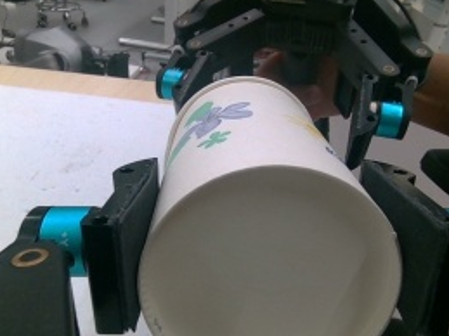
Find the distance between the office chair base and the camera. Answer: 295.8 centimetres
